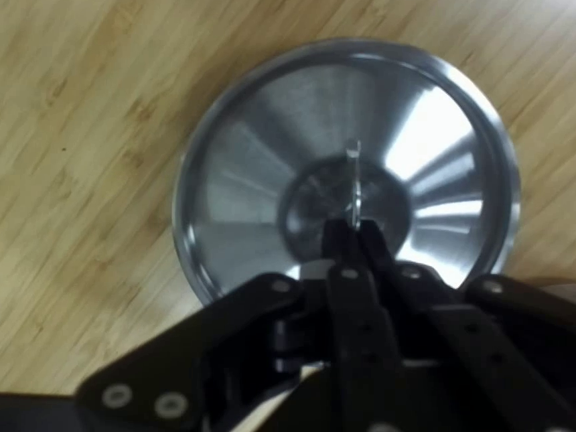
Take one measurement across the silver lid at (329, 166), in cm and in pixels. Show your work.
True size ≈ 11.5 cm
Endpoints: (179, 176), (514, 156)
Size in pixels = √((514 - 179)² + (176 - 156)²) = 336 px
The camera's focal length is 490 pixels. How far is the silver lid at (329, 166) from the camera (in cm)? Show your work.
Distance from the camera = focal length × true size / size in pixels = 490 × 11.5 / 336 = 16.8 cm
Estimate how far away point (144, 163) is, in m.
0.195
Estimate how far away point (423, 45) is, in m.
0.183
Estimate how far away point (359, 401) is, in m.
0.075
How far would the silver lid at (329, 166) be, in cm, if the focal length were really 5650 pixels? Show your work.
Distance from the camera = focal length × true size / size in pixels = 5650 × 11.5 / 336 = 193.4 cm
